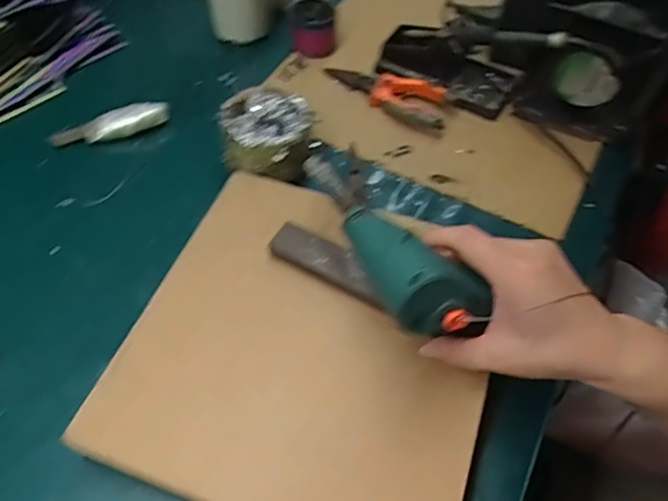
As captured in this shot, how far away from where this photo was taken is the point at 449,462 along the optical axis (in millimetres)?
349

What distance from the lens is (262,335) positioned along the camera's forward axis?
1.335 feet

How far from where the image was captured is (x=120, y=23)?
0.684 m

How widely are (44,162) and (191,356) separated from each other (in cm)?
29.9

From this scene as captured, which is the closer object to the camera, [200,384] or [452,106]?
[200,384]

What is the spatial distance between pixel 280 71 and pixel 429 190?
0.804 feet

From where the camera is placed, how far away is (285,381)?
0.383 m

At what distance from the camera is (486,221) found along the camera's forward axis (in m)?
0.515

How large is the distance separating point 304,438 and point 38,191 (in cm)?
36.5

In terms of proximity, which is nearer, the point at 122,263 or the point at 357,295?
the point at 357,295

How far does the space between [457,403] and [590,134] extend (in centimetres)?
35.8

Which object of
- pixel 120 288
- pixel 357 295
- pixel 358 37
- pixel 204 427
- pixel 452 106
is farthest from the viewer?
pixel 358 37

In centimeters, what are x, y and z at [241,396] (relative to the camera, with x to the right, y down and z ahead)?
(-6.5, 10.3, 37.8)

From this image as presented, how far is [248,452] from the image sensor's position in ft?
1.158

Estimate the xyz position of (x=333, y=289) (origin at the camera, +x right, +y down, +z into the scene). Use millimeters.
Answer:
(0, 30, 414)

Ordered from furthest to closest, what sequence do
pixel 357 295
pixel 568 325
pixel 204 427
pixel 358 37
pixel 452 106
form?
pixel 358 37, pixel 452 106, pixel 357 295, pixel 204 427, pixel 568 325

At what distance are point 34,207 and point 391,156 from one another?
1.163 ft

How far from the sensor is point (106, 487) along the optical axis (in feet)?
1.205

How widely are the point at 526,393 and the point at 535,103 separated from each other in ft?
1.113

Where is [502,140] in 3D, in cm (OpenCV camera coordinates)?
(18.2, -11.9, 57.8)

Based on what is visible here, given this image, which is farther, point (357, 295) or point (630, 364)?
point (357, 295)

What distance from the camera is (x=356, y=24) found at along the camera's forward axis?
65.1cm

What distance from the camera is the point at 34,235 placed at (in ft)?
1.618
